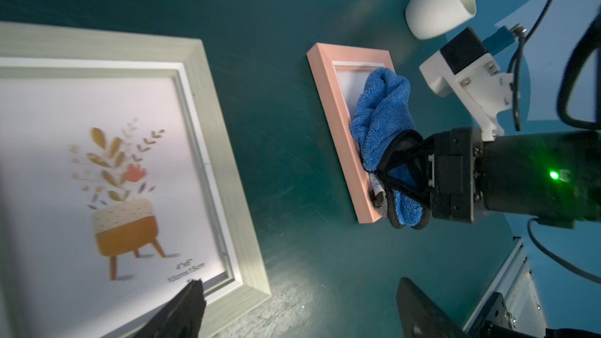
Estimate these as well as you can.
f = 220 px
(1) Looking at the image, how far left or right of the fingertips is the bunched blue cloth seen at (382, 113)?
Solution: Approximately 0.083 m to the right.
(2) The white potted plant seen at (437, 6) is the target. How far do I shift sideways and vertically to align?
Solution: Needs 0.215 m to the right and 0.115 m up to point at the white potted plant seen at (437, 6).
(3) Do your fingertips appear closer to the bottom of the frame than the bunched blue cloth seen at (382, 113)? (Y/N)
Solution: Y.
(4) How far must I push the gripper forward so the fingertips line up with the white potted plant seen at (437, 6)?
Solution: Close to 0.343 m.
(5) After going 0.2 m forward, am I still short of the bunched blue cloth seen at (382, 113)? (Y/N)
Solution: N
